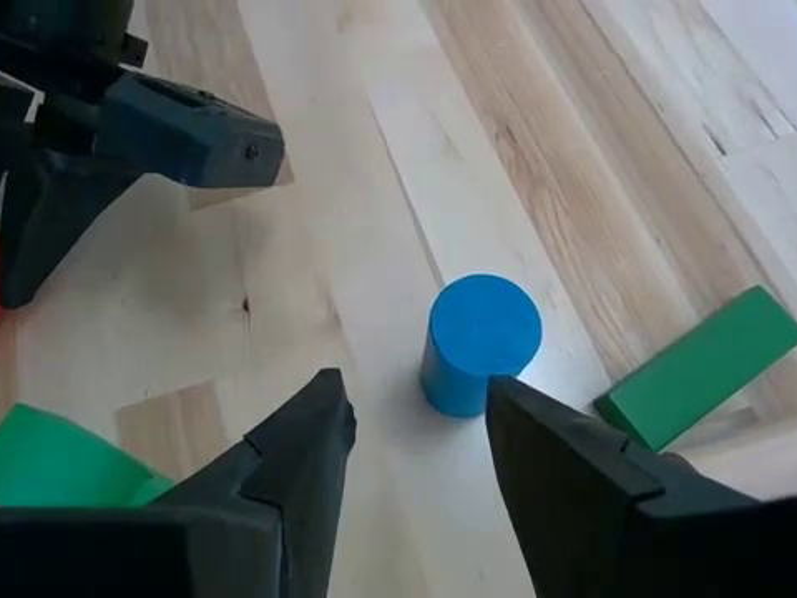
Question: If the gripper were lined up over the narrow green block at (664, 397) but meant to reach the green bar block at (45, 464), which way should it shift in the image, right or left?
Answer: Left.

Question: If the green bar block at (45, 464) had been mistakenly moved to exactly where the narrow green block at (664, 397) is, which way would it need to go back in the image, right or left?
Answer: Left.

